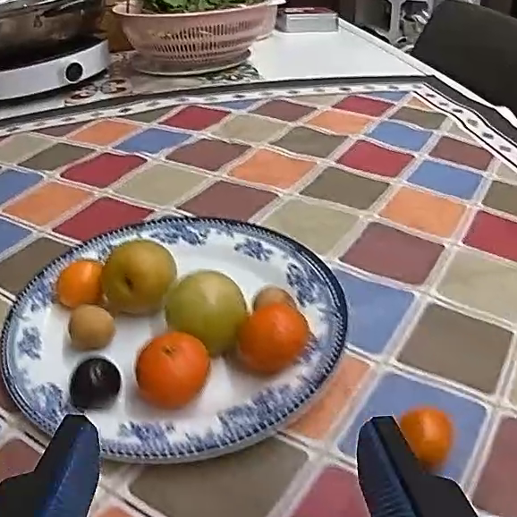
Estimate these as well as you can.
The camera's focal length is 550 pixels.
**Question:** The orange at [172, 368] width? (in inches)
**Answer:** About 1.6 inches.

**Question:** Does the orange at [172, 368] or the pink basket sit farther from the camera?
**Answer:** The pink basket.

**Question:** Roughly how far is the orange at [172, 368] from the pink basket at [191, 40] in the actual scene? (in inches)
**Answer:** About 23.4 inches.

